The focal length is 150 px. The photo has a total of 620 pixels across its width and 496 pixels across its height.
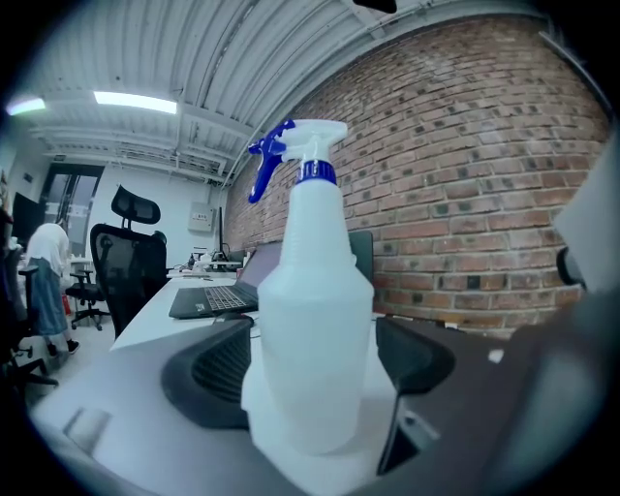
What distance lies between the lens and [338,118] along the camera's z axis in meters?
0.713

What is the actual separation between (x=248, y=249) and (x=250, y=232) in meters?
0.182

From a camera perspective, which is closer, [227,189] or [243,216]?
[243,216]

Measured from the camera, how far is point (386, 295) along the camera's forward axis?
0.479m

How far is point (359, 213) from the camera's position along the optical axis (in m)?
0.594

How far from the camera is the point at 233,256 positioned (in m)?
1.395

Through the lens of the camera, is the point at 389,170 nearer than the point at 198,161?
Yes

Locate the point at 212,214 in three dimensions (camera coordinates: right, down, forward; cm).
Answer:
(-190.0, -64.0, 246.6)

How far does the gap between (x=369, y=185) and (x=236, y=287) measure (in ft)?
2.366

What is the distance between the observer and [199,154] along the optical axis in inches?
68.93

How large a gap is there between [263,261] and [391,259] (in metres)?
0.488

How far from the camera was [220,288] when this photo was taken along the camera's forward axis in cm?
56.0

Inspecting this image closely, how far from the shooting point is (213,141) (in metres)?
1.763

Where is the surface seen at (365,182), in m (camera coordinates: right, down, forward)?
(0.234, -0.283, 0.581)

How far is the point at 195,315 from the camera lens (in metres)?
0.277

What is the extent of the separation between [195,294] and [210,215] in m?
2.628

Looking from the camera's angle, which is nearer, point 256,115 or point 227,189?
point 256,115
